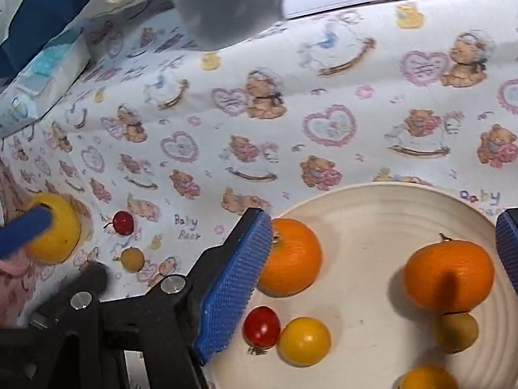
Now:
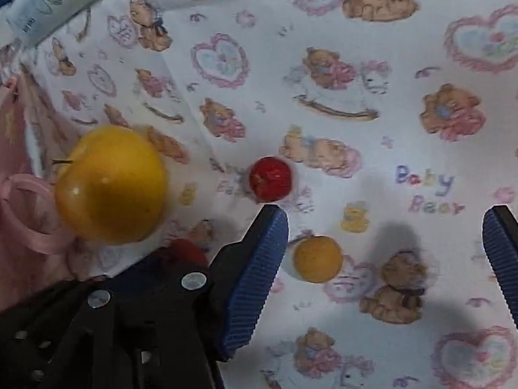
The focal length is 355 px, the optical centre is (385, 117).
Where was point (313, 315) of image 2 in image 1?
[130, 288]
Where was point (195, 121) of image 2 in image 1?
[89, 190]
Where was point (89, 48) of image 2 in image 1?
[34, 146]
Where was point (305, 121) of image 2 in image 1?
[132, 190]
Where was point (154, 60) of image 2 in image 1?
[66, 156]
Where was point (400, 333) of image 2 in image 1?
hidden
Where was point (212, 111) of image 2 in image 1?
[95, 185]
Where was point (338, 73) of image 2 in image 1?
[134, 165]
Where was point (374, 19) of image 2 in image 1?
[136, 141]
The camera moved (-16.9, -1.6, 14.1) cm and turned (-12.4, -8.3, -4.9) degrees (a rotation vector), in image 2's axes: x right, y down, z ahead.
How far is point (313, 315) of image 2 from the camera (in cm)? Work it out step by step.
In image 1: (130, 288)
Lens distortion: too large to triangulate
Depth ≈ 15.0 cm
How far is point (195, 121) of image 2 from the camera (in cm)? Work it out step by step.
In image 1: (89, 190)
Lens distortion: too large to triangulate
Depth ≈ 20.1 cm
